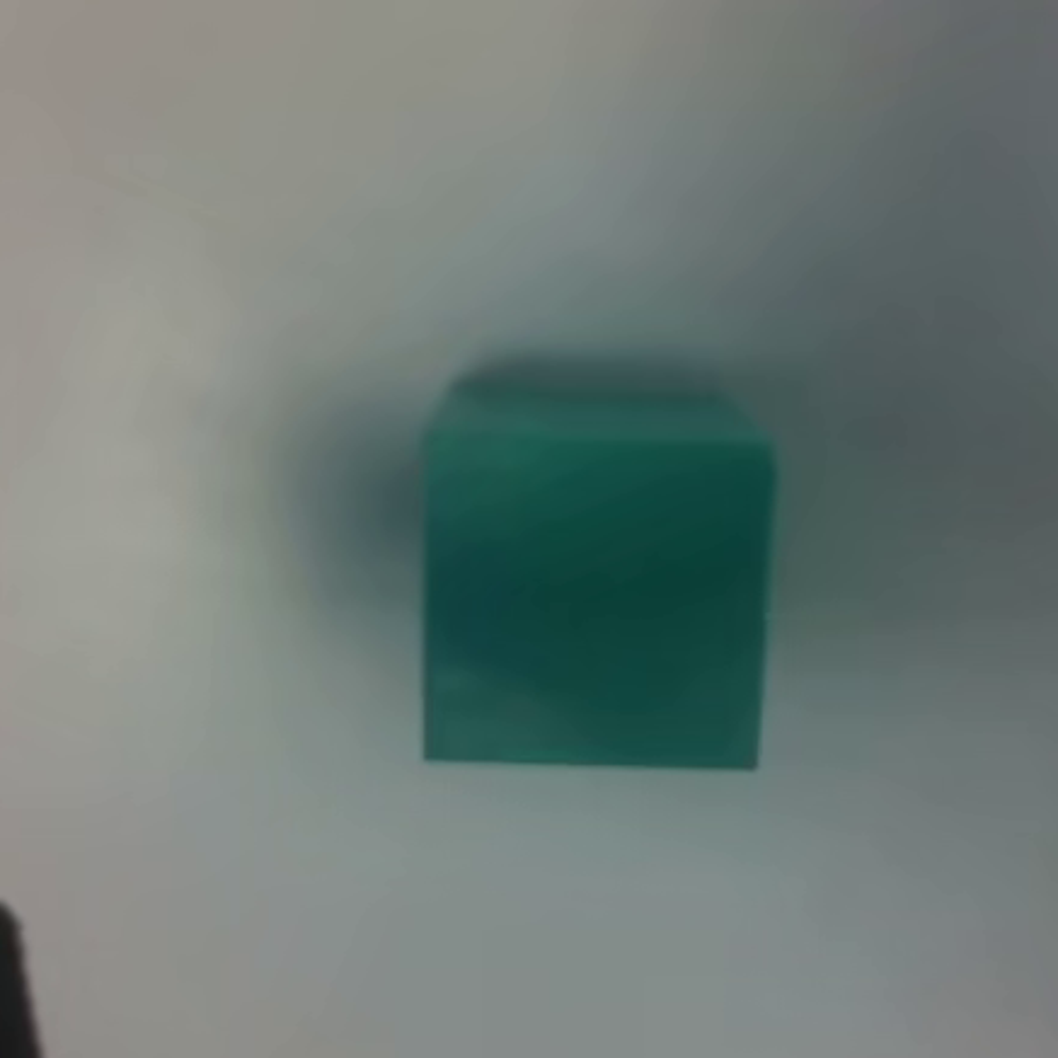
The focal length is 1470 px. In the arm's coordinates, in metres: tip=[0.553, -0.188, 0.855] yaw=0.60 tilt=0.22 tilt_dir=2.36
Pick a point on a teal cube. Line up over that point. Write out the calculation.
Teal cube: at (596, 584)
Where the gripper would land: (579, 744)
Offset right in the image ≈ 0.001 m
Offset up in the image ≈ 0.020 m
Image right, in the arm's axes = (cos(yaw), sin(yaw)) = (cos(0.60), sin(0.60)) = (0.825, 0.565)
Image up, in the arm's axes = (-sin(yaw), cos(yaw)) = (-0.565, 0.825)
Move = offset right × image right + offset up × image up = 0.001 × (0.825, 0.565) + 0.020 × (-0.565, 0.825) = (-0.010, 0.017) m
Target = tip + move = (0.553, -0.188) + (-0.010, 0.017) = (0.543, -0.171) m
Distance to move = √((-0.010)² + 0.017²) = 0.01972 m
Lined up before moving (within 0.02 m)? 0.01972 < 0.02, so yes
